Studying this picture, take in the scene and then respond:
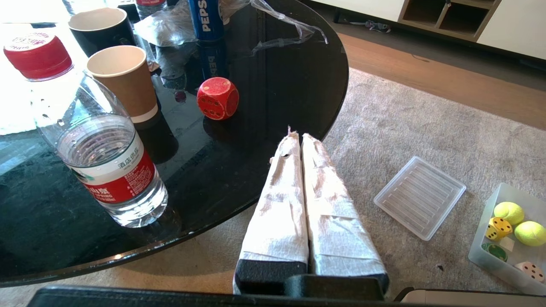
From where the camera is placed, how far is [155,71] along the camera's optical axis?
536mm

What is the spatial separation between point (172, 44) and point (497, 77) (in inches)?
59.70

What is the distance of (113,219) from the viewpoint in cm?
32.8

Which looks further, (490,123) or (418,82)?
(418,82)

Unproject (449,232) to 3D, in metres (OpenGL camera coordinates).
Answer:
(0.517, -0.216, -0.800)

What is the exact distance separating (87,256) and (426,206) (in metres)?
0.88

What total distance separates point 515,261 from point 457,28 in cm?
112.8

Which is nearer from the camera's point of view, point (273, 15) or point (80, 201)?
point (80, 201)

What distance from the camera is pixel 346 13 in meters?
1.65

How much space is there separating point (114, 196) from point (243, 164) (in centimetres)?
17.1

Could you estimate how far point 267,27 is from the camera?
65.8 centimetres

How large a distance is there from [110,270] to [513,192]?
1176 millimetres

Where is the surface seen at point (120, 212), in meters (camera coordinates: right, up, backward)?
(-0.156, -0.055, -0.282)

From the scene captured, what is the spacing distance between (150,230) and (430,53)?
1.65 meters

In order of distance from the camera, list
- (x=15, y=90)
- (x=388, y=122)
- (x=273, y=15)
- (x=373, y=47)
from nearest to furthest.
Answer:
1. (x=15, y=90)
2. (x=273, y=15)
3. (x=388, y=122)
4. (x=373, y=47)

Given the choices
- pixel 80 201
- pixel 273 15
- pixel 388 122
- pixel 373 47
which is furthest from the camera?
pixel 373 47

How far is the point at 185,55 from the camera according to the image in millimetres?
575

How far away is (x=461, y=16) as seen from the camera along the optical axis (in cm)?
141.5

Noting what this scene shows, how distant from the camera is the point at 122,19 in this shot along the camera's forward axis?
18.11 inches

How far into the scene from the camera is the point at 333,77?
0.53 m

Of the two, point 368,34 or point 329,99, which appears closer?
point 329,99

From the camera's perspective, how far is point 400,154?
99.0 cm

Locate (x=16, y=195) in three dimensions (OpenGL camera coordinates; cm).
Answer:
(-32.6, -4.6, -34.8)
